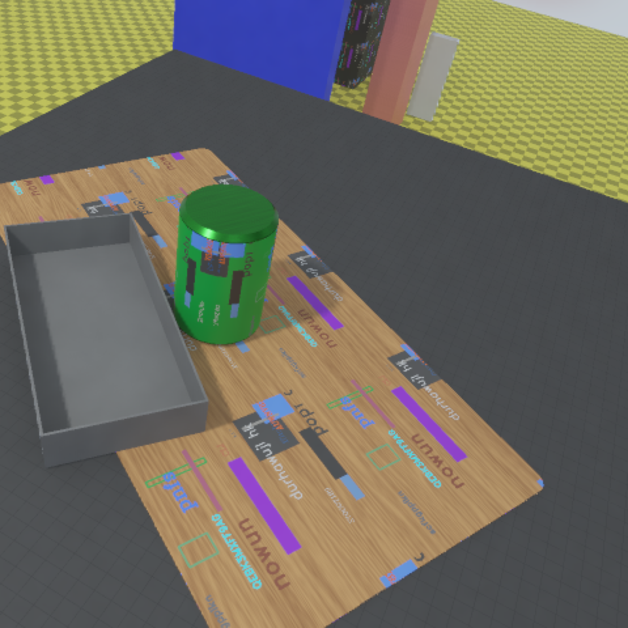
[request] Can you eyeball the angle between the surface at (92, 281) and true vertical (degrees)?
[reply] 90 degrees
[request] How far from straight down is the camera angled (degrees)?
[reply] 49 degrees
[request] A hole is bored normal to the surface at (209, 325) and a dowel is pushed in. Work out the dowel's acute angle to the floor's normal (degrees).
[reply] 90 degrees
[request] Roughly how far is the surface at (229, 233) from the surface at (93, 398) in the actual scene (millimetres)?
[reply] 154 millimetres
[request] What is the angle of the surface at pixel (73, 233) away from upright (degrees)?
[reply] 0 degrees
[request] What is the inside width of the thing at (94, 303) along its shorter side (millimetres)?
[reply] 106 millimetres
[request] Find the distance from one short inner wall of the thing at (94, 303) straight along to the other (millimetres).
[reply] 223 millimetres
